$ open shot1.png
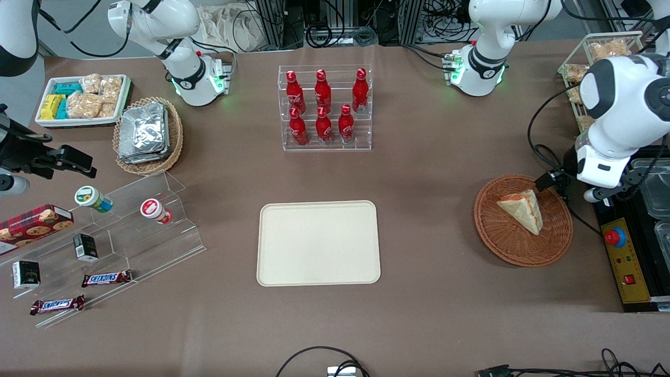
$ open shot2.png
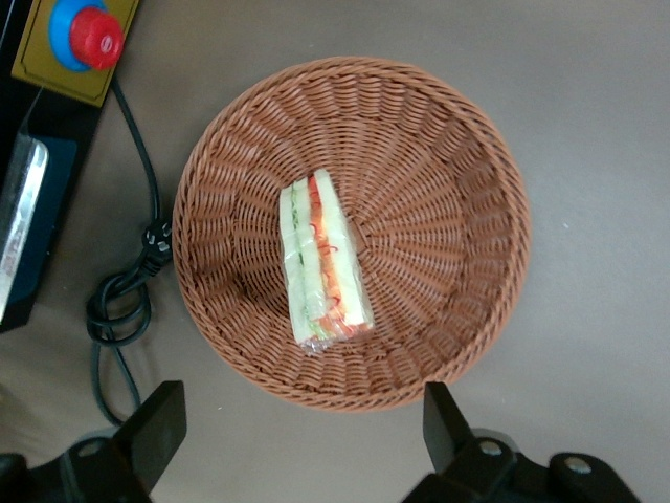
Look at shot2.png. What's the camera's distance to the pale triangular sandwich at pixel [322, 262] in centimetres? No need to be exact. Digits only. 29
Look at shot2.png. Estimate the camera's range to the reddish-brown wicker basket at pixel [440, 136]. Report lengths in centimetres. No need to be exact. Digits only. 34
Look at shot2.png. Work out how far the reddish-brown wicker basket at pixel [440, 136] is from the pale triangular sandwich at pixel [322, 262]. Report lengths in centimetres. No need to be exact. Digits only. 15
